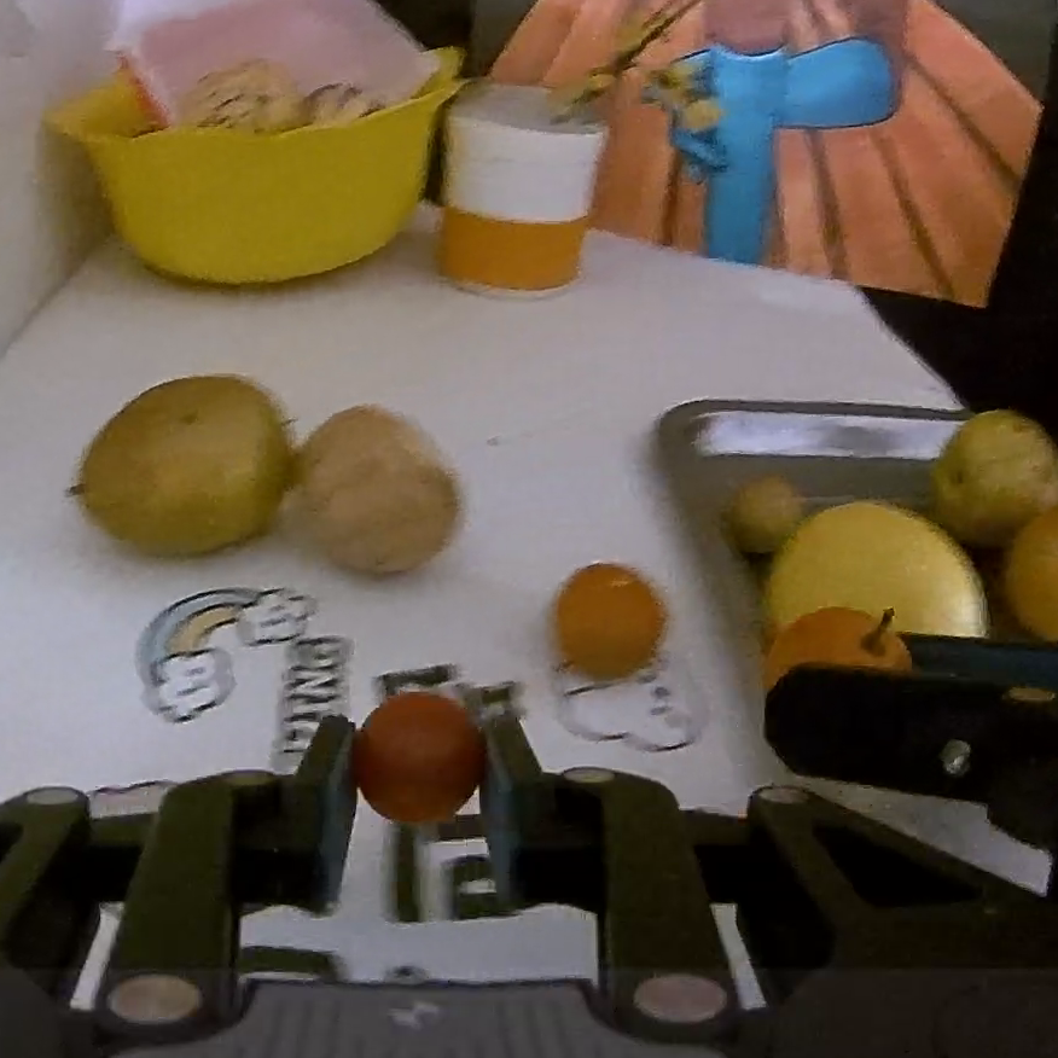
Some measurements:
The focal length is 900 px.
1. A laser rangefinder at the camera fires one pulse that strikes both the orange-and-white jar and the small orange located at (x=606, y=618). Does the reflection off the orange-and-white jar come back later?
yes
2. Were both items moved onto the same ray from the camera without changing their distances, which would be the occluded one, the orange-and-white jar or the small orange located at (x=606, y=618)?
the orange-and-white jar
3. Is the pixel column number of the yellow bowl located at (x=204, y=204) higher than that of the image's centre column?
no
